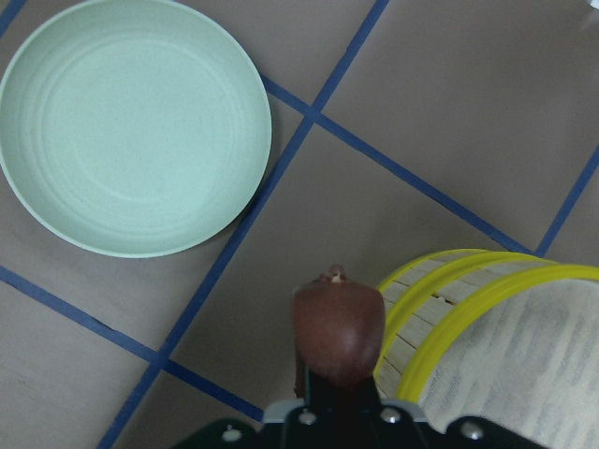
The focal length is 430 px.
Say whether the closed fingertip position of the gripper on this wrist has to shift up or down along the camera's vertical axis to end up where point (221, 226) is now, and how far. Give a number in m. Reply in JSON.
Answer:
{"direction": "up", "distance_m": 0.056}

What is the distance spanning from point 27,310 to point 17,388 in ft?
0.201

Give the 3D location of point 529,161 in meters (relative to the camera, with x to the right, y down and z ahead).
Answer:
(0.208, -0.058, 0.399)

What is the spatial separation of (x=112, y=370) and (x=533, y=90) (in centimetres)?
44.0

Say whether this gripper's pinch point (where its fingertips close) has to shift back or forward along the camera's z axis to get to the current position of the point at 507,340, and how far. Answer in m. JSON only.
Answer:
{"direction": "forward", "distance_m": 0.134}

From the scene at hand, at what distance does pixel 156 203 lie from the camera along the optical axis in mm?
347

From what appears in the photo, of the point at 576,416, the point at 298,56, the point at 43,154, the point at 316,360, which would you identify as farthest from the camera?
the point at 298,56

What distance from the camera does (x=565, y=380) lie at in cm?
30.2

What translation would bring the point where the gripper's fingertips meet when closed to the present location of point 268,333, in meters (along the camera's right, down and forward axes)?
(-0.042, 0.034, 0.202)

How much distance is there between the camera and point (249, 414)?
359 mm

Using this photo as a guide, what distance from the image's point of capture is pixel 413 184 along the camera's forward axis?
0.383 metres

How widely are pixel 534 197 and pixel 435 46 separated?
0.166m

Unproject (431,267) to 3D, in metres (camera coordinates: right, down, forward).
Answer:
(0.102, 0.034, 0.344)

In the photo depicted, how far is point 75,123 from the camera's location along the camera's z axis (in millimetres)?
339

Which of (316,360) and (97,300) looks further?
(97,300)

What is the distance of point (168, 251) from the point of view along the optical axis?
1.079 feet

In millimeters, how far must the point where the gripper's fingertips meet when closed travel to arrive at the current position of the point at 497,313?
179

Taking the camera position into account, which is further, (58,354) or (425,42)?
(425,42)

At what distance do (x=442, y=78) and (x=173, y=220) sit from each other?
265mm

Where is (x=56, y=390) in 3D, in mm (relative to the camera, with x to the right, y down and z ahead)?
(-193, 131, 338)

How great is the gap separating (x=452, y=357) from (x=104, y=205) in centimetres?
28.2

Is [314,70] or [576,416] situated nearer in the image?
[576,416]

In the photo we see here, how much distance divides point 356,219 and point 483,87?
169mm

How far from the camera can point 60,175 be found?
1.100 feet

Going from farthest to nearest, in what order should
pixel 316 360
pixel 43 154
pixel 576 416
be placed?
pixel 43 154, pixel 576 416, pixel 316 360

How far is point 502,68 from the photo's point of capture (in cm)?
39.6

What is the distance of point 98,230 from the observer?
335mm
